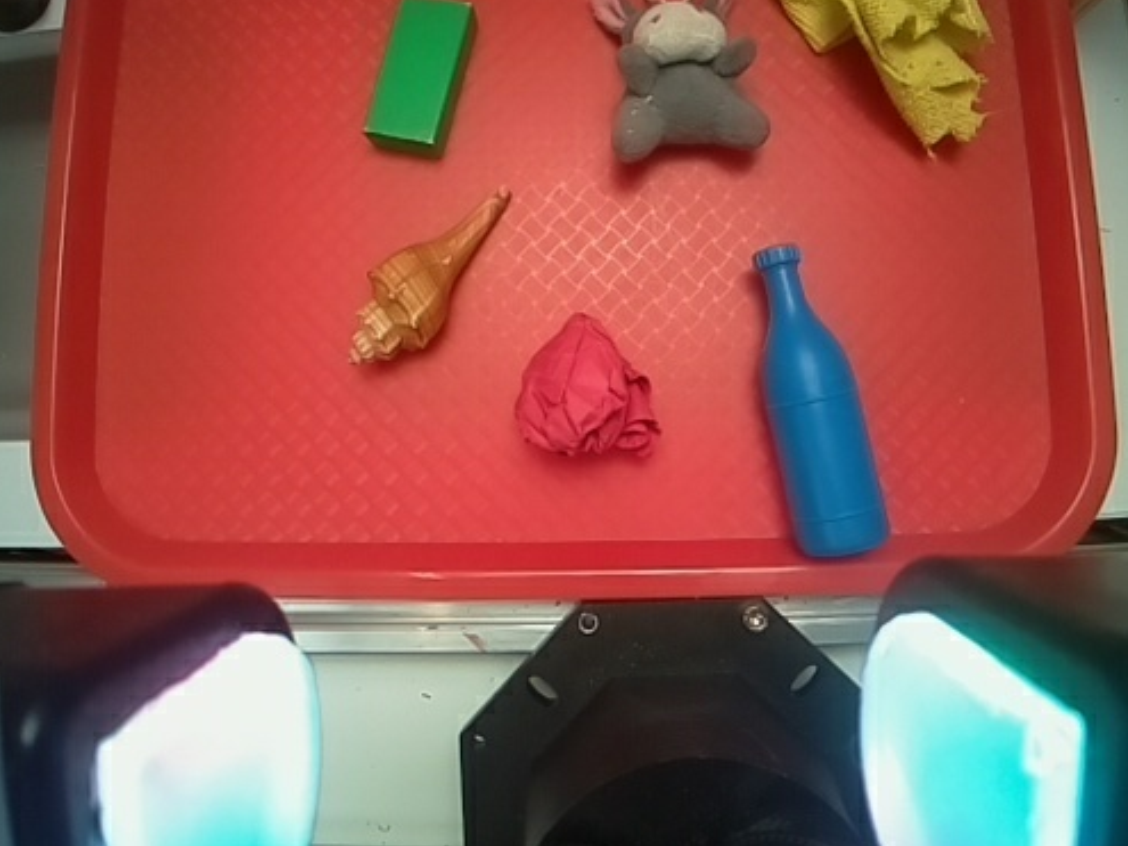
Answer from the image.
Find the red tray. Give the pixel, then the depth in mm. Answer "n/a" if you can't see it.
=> (x=559, y=543), 291 millimetres
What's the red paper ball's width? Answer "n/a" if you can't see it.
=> 49 millimetres
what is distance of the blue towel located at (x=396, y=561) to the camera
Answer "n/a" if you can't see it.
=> n/a
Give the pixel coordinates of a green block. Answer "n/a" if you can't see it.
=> (x=424, y=74)
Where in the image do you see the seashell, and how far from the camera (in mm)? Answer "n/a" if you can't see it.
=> (x=424, y=281), 287 millimetres
